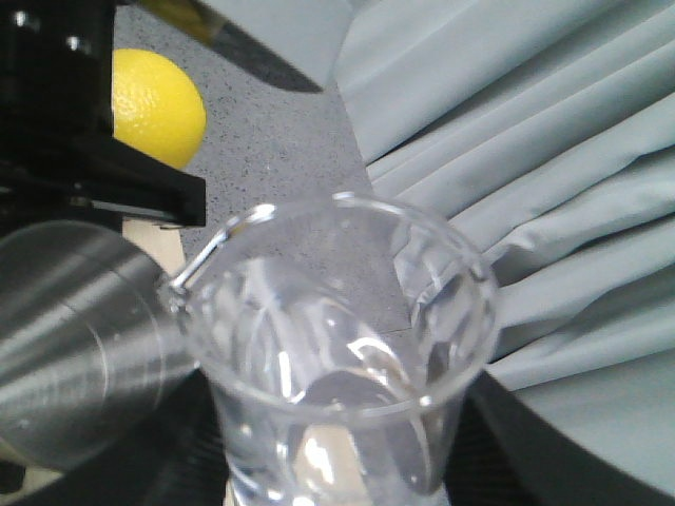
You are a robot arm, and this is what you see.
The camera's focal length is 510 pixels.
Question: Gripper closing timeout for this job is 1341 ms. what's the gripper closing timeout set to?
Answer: The gripper closing timeout is 1341 ms.

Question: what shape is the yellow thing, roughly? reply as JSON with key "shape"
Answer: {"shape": "rounded"}

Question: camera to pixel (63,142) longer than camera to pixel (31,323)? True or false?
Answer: true

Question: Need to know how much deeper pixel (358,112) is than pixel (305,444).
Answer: 55.2 centimeters

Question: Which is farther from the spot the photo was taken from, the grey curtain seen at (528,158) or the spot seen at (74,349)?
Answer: the grey curtain

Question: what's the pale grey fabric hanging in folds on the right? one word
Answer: Curtain

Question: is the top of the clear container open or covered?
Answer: open, no lid

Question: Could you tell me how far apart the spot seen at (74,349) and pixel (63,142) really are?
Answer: 6.3 centimeters

